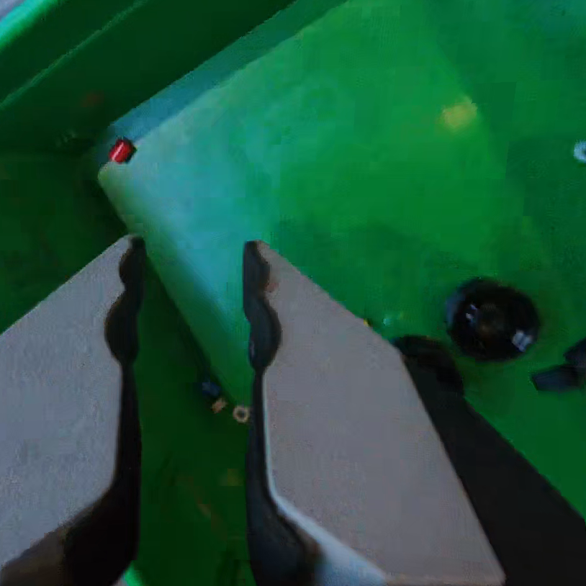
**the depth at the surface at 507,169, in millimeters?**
237 millimeters from the camera.

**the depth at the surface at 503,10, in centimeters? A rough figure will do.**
The camera is 22 centimeters from the surface at 503,10.

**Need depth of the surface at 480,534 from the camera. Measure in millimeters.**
Estimated at 72 millimeters.

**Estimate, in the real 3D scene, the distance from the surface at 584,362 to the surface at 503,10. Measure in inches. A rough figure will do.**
Close to 5 inches.

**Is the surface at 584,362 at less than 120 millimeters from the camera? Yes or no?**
no

